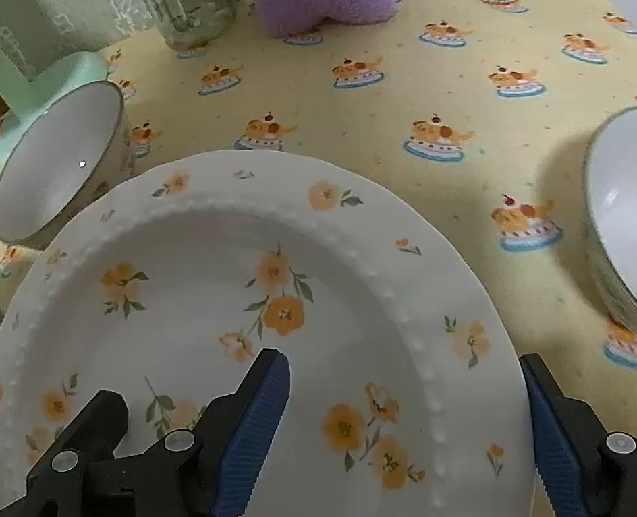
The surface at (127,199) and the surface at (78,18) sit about 16 inches from each other.
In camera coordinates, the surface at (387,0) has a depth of 11 inches.
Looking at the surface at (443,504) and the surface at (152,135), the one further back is the surface at (152,135).
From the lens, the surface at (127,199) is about 6 inches away.
